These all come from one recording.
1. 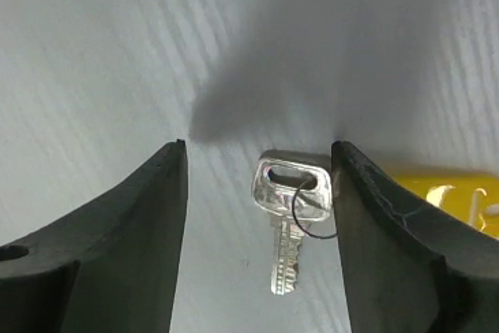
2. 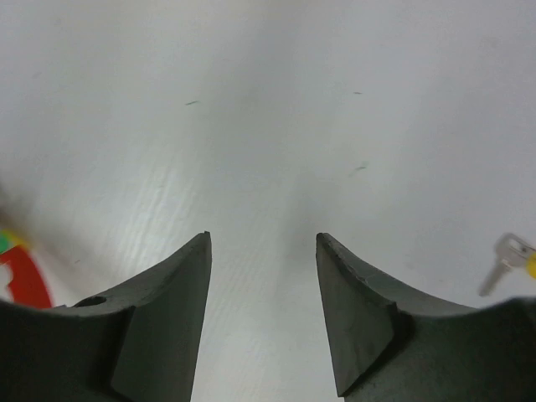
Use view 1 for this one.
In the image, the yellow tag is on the right.
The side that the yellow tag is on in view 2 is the right.
